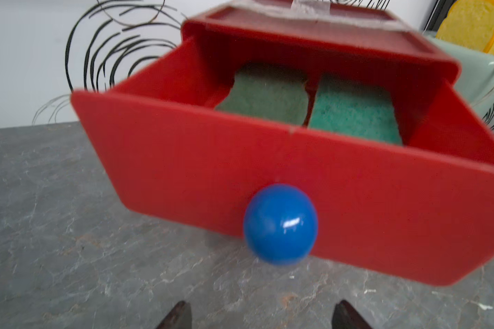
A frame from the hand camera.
The approach-axis offset between the TCP and the knob @ (280, 224) is 0.7 cm.
To aim the arm at the knob @ (280, 224), jog it 0.7 cm right and 3.5 cm up.
